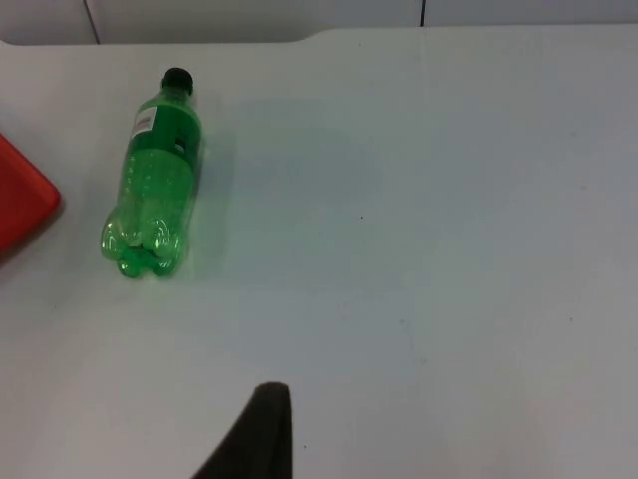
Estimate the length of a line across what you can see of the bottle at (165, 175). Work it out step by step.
Actual span ≈ 5.9 cm
Endpoints: (124, 163), (194, 184)
Span in pixels = √((194 - 124)² + (184 - 163)²) = 73 px
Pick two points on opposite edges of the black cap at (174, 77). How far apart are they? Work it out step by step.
Actual span ≈ 2.8 cm
Endpoints: (164, 75), (193, 83)
Span in pixels = √((193 - 164)² + (83 - 75)²) = 30 px
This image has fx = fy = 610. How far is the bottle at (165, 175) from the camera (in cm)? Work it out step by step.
Depth = focal length · actual span / span in pixels = 610 · 5.9 / 73 = 49.3 cm
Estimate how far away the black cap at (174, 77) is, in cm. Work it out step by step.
Depth = focal length · actual span / span in pixels = 610 · 2.8 / 30 = 56.9 cm
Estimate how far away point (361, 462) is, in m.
0.392
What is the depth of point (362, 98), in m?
0.638
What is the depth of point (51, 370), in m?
0.444
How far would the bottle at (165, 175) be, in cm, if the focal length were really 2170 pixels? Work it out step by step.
Depth = focal length · actual span / span in pixels = 2170 · 5.9 / 73 = 175.4 cm
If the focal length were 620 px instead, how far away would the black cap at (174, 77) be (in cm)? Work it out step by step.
Depth = focal length · actual span / span in pixels = 620 · 2.8 / 30 = 57.9 cm
